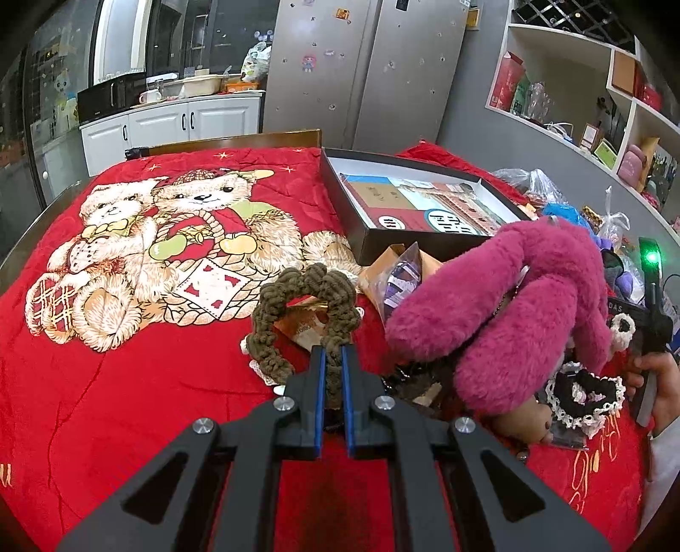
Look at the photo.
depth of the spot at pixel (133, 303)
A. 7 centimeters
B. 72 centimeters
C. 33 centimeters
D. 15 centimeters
D. 15 centimeters
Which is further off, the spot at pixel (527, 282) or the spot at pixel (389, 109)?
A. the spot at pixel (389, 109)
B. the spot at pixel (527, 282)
A. the spot at pixel (389, 109)
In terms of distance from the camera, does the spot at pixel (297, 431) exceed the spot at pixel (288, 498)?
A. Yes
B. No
B. No
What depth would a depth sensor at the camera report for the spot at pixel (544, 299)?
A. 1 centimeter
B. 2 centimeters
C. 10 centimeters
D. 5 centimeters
C. 10 centimeters
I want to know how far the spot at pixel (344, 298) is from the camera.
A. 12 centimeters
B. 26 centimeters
A. 12 centimeters
